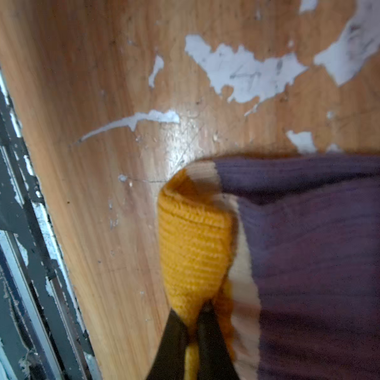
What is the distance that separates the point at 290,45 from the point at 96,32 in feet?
0.234

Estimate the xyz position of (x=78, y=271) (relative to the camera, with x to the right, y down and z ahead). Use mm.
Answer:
(-67, 46, 131)

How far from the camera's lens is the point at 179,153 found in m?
0.086

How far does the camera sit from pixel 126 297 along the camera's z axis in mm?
123

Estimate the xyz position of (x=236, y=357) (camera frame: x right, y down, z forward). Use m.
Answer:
(0.021, 0.071, 0.099)

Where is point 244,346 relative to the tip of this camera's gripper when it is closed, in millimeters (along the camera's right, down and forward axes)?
(24, 17, 0)

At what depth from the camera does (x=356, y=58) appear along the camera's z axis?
2.31 inches

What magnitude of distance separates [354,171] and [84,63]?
0.350ft

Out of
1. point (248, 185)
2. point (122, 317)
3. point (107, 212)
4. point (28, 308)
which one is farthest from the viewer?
point (28, 308)

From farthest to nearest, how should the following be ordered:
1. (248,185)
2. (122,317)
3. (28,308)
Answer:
(28,308) → (122,317) → (248,185)

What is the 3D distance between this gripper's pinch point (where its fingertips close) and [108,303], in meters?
0.062

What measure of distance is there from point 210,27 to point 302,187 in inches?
2.28

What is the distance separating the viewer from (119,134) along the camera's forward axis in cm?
9.2

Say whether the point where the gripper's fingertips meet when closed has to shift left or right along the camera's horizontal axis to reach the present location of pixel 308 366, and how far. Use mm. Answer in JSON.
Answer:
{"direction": "right", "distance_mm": 49}

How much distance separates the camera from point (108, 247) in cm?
11.6

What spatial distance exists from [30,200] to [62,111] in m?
0.065

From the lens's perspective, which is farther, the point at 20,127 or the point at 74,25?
the point at 20,127

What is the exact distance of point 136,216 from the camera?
0.337ft

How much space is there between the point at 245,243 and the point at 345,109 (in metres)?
0.052

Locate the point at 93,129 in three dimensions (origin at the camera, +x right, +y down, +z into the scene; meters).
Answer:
(-0.043, -0.026, 0.096)

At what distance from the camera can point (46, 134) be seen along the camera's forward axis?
106 mm

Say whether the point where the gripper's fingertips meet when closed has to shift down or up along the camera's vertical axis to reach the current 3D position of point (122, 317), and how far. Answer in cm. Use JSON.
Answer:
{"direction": "down", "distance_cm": 2.3}

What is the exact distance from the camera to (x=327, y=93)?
2.49 inches

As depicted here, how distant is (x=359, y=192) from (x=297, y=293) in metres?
0.041

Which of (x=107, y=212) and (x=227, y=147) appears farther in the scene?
(x=107, y=212)

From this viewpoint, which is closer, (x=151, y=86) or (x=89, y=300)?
(x=151, y=86)

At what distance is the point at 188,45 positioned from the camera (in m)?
0.072
